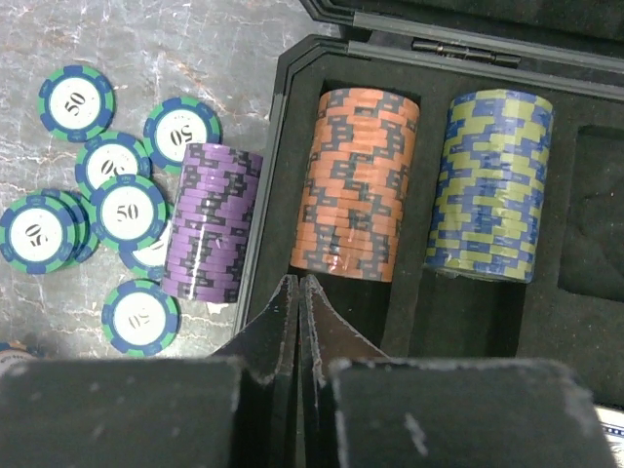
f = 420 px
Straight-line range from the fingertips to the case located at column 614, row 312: 12.2 cm.
